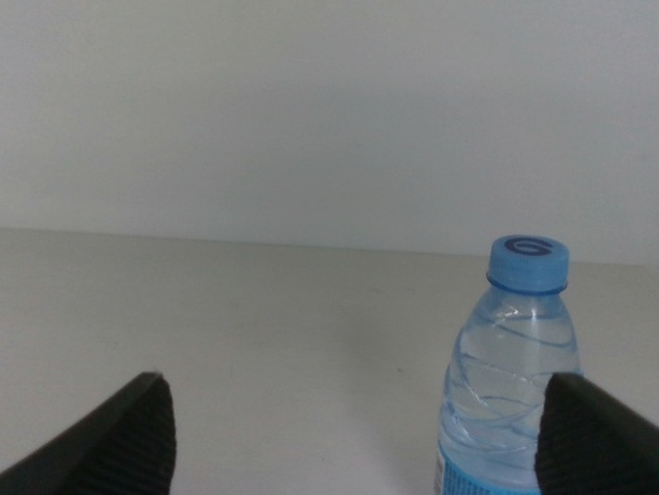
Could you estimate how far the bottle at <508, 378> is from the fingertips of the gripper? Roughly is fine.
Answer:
Close to 15 cm.
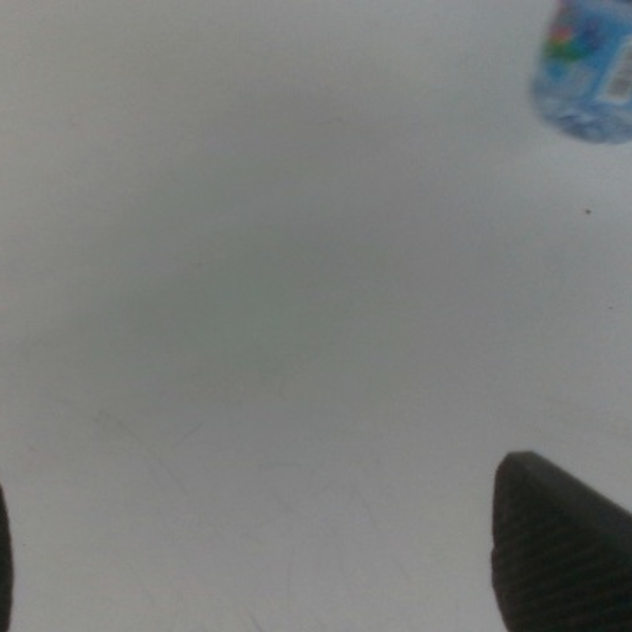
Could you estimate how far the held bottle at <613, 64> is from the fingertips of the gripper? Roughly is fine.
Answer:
Close to 33 cm.
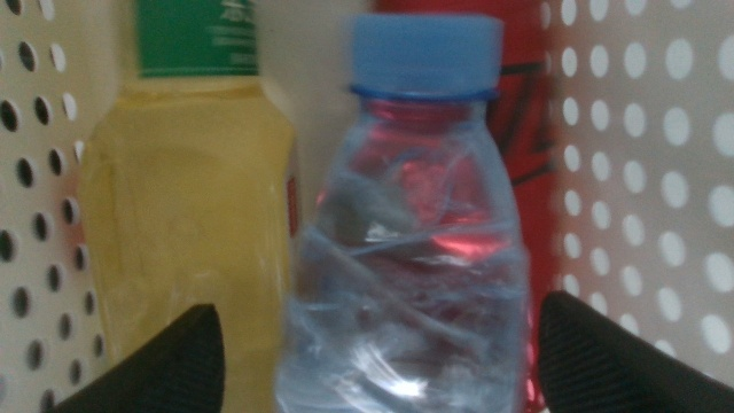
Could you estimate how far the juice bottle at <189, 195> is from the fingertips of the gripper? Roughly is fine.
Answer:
Close to 7 cm.
